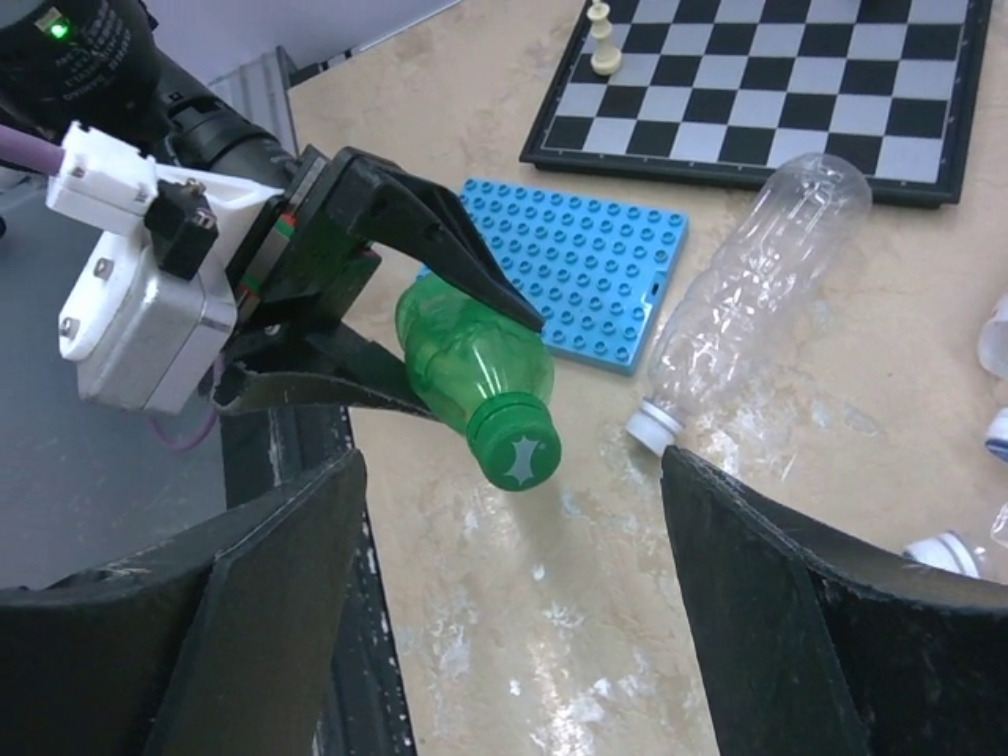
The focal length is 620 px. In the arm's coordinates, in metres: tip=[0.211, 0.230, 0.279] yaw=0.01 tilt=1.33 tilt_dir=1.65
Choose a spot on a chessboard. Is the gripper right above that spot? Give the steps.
Chessboard: pixel (730, 87)
Where the gripper would land: (633, 596)
Offset right in the image ≈ 0.108 m
Offset up in the image ≈ 0.370 m
Image right, in the arm's axes = (cos(yaw), sin(yaw)) = (cos(0.01), sin(0.01)) = (1.000, 0.010)
Image up, in the arm's axes = (-sin(yaw), cos(yaw)) = (-0.010, 1.000)
Move = offset right × image right + offset up × image up = 0.108 × (1.000, 0.010) + 0.370 × (-0.010, 1.000) = (0.104, 0.371) m
Target = tip + move = (0.211, 0.230) + (0.104, 0.371) = (0.315, 0.601) m
Distance to move = √(0.104² + 0.371²) = 0.385 m
Lined up (within 0.02 m)? 0.385 ≥ 0.02, so no
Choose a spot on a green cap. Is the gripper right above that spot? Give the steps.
Green cap: pixel (512, 437)
Where the gripper would land: (633, 596)
Offset right in the image ≈ -0.015 m
Offset up in the image ≈ 0.027 m
Image right, in the arm's axes = (cos(yaw), sin(yaw)) = (cos(0.01), sin(0.01)) = (1.000, 0.010)
Image up, in the arm's axes = (-sin(yaw), cos(yaw)) = (-0.010, 1.000)
Move = offset right × image right + offset up × image up = -0.015 × (1.000, 0.010) + 0.027 × (-0.010, 1.000) = (-0.015, 0.027) m
Target = tip + move = (0.211, 0.230) + (-0.015, 0.027) = (0.196, 0.257) m
Distance to move = √((-0.015)² + 0.027²) = 0.031 m
Lined up (within 0.02 m)? 0.031 ≥ 0.02, so no
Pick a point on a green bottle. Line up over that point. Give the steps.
Green bottle: pixel (478, 366)
Where the gripper would land: (633, 596)
Offset right in the image ≈ -0.032 m
Offset up in the image ≈ 0.062 m
Image right, in the arm's axes = (cos(yaw), sin(yaw)) = (cos(0.01), sin(0.01)) = (1.000, 0.010)
Image up, in the arm's axes = (-sin(yaw), cos(yaw)) = (-0.010, 1.000)
Move = offset right × image right + offset up × image up = -0.032 × (1.000, 0.010) + 0.062 × (-0.010, 1.000) = (-0.033, 0.062) m
Target = tip + move = (0.211, 0.230) + (-0.033, 0.062) = (0.178, 0.292) m
Distance to move = √((-0.033)² + 0.062²) = 0.070 m
Lined up to begin with (within 0.02 m)? 0.070 ≥ 0.02, so no
